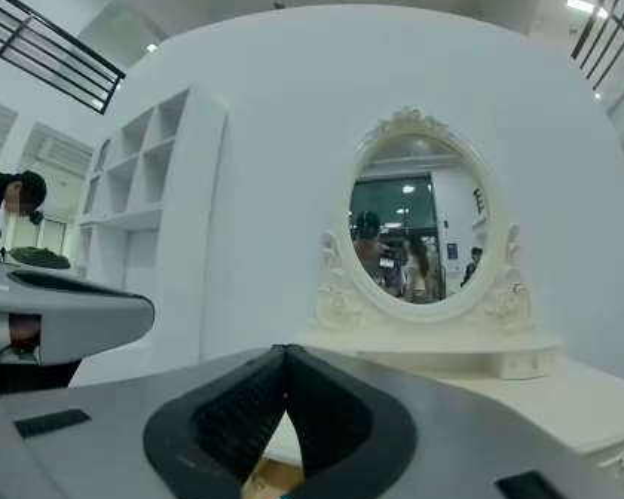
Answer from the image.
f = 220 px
Camera-to-point (366, 211) range in cm? Roughly is fine.
About 71 centimeters
For this image, determine the depth of point (259, 131). Measure in cm. Roughly is fine.
About 89 centimeters
What's the depth to point (250, 168) in cm? Roughly is fine.
About 87 centimeters
Let me know the depth of point (465, 174). Measure in cm. Roughly is fine.
About 64 centimeters
